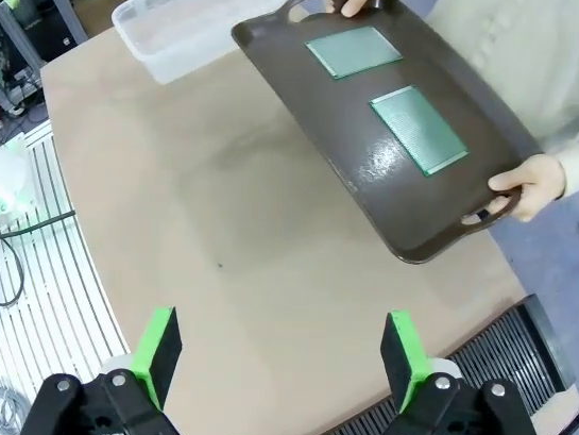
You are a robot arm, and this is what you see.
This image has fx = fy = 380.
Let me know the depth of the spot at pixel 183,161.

0.625 m

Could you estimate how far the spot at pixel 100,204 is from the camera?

0.596 m

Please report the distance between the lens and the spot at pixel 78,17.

1.595 m

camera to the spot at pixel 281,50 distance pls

0.485 m

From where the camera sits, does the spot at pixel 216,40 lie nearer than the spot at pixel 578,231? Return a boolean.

true

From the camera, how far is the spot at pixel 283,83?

0.463 m

